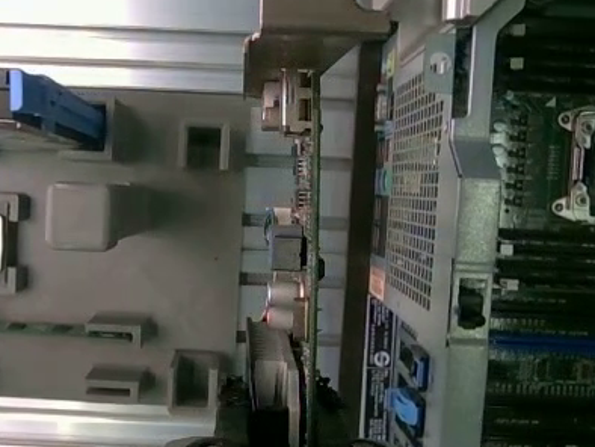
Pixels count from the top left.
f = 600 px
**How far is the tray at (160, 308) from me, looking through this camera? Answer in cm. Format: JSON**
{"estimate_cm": 39.1}

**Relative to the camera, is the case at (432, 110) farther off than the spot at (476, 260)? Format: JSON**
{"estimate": true}

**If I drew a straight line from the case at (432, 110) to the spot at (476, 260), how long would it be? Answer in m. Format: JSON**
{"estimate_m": 0.076}

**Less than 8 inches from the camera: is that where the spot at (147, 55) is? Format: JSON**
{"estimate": false}

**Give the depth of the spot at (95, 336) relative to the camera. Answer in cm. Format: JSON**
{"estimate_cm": 36.8}

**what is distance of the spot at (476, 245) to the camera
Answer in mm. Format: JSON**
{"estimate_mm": 237}

